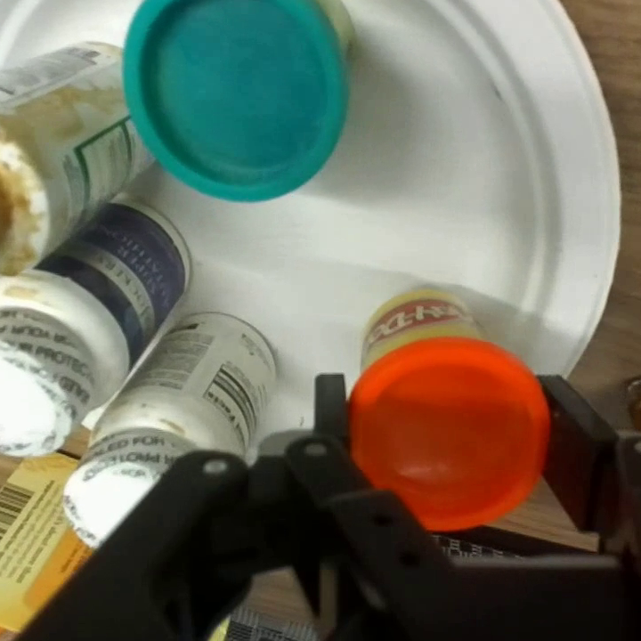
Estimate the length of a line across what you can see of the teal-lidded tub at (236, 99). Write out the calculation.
Actual size ≈ 5.0 cm
Edge pixels: (126, 101), (347, 101)
Size in pixels = 347 − 126 = 221 px
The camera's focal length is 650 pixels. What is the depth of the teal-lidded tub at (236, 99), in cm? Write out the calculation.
Depth = focal length × actual size ÷ size in pixels = 650 × 5.0 ÷ 221 = 14.7 cm
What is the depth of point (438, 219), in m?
0.21
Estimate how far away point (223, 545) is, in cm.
11.2
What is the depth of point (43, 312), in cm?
16.9
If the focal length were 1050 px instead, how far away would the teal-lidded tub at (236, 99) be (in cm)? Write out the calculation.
Depth = focal length × actual size ÷ size in pixels = 1050 × 5.0 ÷ 221 = 23.8 cm
